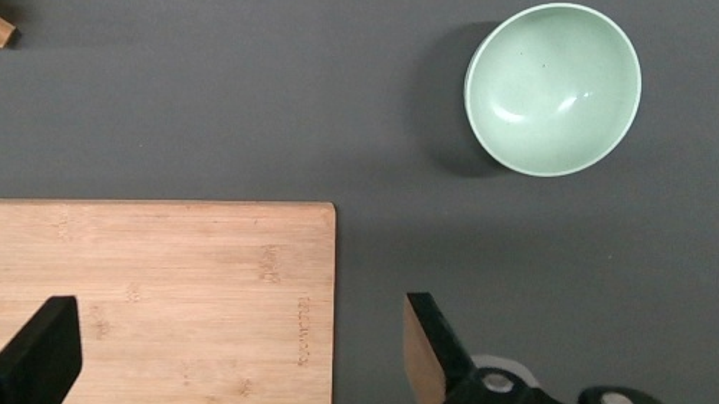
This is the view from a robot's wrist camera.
lateral and vertical TCP move to the mint-green bowl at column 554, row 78: Right by 0.241 meters, up by 0.070 meters
left/right shift for the cutting board at column 206, row 296: Left by 0.055 meters
TCP advance needed to reach the mint-green bowl: 0.309 meters
